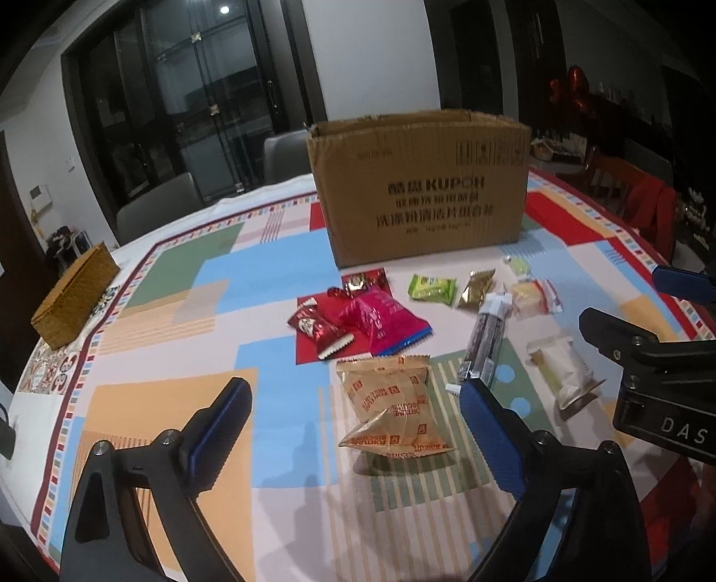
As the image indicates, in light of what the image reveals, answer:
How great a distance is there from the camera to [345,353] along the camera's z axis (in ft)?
0.75

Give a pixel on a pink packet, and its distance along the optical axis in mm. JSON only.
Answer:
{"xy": [385, 323], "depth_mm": 213}

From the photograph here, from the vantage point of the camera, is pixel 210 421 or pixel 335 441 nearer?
pixel 210 421

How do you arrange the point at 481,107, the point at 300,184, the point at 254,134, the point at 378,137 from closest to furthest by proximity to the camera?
the point at 378,137, the point at 300,184, the point at 254,134, the point at 481,107

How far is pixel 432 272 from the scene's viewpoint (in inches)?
11.20

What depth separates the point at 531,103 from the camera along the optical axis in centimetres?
156.6

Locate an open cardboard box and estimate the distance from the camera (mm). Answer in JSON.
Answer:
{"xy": [421, 188], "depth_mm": 248}

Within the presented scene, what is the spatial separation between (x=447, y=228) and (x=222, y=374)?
0.28m

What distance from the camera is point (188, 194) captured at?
2.311 ft

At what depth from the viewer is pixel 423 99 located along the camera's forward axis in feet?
3.55

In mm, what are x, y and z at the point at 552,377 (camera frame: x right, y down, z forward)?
(145, 54, 159)

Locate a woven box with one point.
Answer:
(74,298)

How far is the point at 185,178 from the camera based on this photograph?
2.264 ft

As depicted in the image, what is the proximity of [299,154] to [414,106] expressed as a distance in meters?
0.75

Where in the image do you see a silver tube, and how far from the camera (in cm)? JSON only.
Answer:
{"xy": [486, 340], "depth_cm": 19.2}

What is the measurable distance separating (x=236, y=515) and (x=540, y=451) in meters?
0.19

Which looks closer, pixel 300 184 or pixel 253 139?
pixel 300 184

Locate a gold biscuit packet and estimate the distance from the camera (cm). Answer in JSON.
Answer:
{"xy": [394, 408], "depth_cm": 14.4}

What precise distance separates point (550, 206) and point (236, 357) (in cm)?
51.5

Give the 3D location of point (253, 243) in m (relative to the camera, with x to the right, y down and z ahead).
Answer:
(-0.162, -0.098, 0.412)

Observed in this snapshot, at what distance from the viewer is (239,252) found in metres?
0.40

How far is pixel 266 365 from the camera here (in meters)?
0.23
